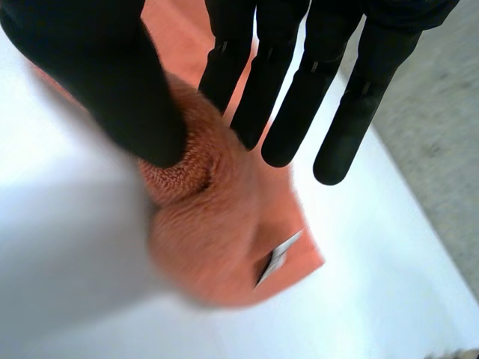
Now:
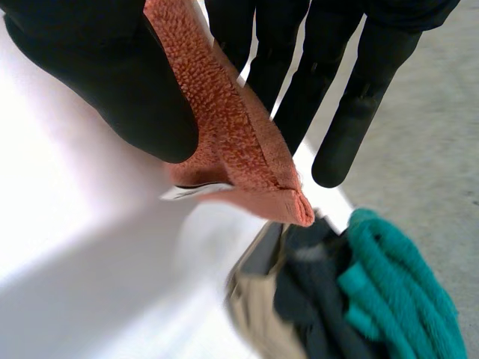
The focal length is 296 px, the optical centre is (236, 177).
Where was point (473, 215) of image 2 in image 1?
out of view
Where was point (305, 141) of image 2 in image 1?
[437, 238]
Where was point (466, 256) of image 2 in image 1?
out of view
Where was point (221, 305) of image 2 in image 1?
out of view
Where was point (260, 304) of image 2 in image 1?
out of view
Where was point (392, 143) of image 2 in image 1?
out of view
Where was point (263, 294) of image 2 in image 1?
out of view
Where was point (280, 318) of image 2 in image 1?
out of view
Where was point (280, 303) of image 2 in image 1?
out of view
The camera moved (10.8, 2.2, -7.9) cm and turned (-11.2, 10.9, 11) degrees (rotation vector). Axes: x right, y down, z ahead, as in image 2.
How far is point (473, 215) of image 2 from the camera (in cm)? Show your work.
Match in image 1: out of view, so can't triangulate
Estimated depth ~ 56.9 cm
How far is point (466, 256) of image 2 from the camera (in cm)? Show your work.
Match in image 1: out of view, so can't triangulate
Estimated depth ~ 59.7 cm
